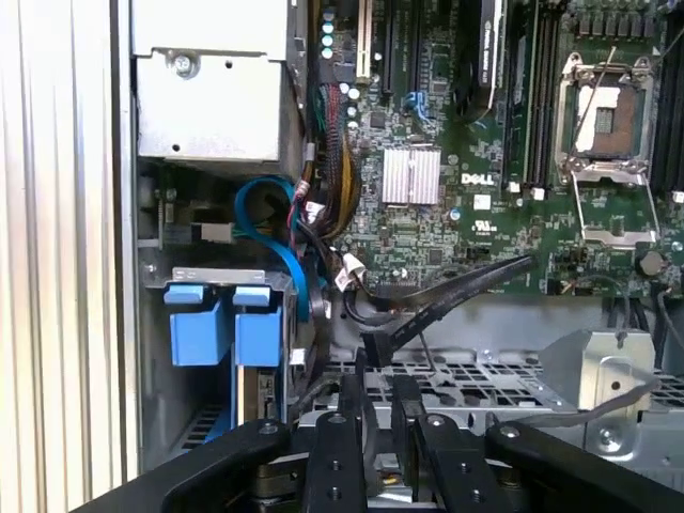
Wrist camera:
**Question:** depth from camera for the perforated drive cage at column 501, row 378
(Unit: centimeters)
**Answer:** Roughly 32.8 cm

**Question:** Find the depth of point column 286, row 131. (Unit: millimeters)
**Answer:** Roughly 212 mm

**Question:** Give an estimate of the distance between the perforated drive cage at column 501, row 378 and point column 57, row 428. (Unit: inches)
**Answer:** Roughly 14.9 in

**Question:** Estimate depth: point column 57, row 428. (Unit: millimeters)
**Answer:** Roughly 365 mm

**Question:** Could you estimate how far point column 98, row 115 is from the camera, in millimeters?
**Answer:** Roughly 177 mm

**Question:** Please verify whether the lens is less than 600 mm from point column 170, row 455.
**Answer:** Yep

